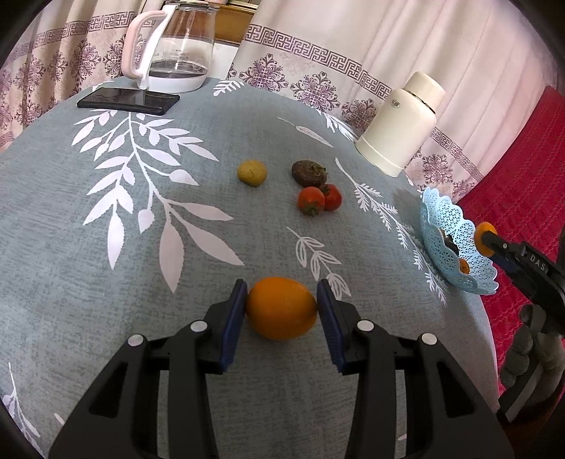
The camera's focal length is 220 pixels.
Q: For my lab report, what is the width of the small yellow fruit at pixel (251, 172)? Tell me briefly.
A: About 2.8 cm, judging by the image.
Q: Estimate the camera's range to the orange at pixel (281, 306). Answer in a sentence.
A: It's 10.2 cm away.
